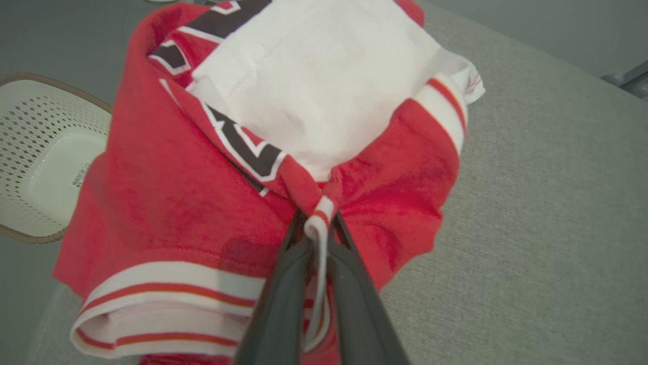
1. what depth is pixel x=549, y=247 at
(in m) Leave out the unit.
0.179
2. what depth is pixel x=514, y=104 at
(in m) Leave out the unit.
0.223
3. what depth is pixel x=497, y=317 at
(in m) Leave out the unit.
0.158
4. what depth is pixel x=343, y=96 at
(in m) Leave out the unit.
0.151
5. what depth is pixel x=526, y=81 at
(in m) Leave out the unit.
0.239
